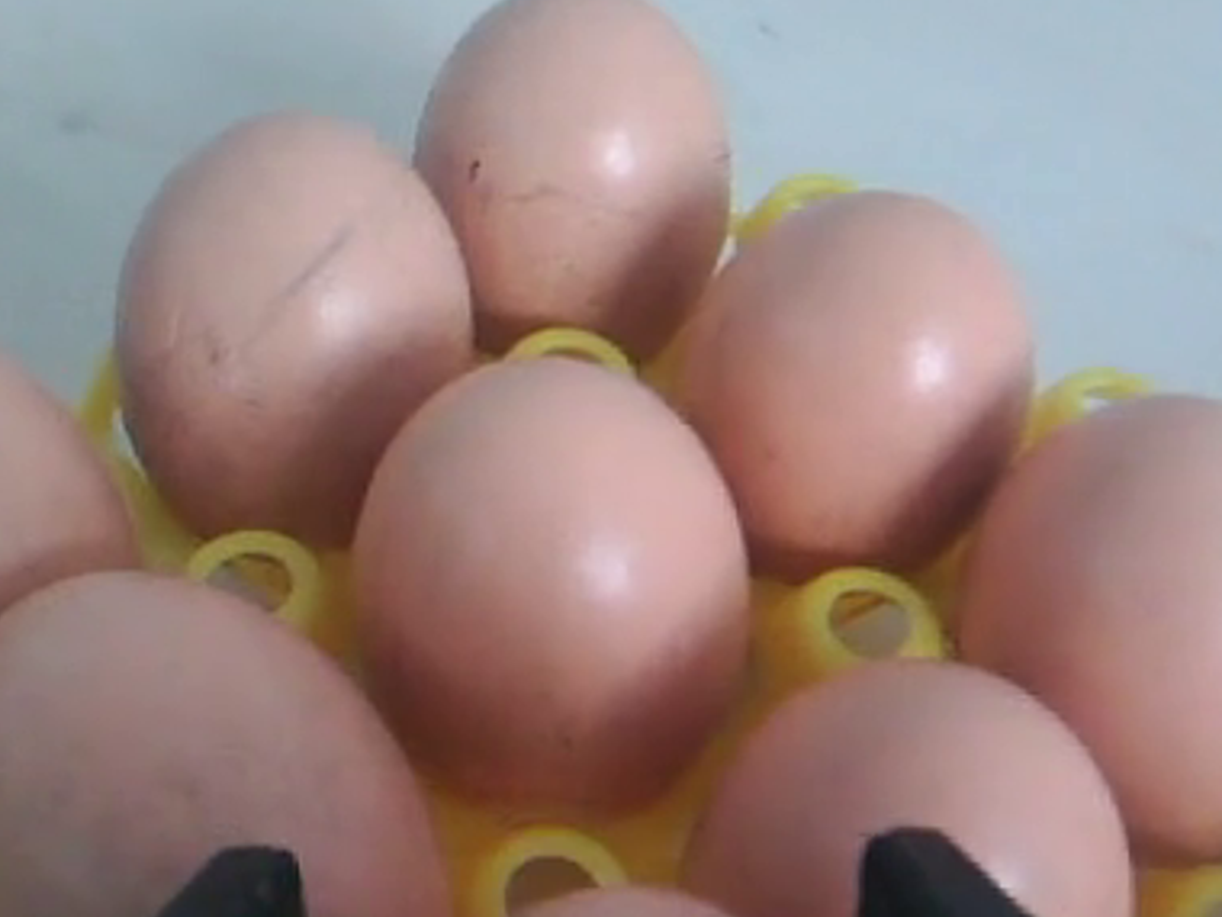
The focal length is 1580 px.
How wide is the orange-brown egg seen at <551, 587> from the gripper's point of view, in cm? 4.0 centimetres
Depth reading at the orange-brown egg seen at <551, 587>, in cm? 15.1 centimetres
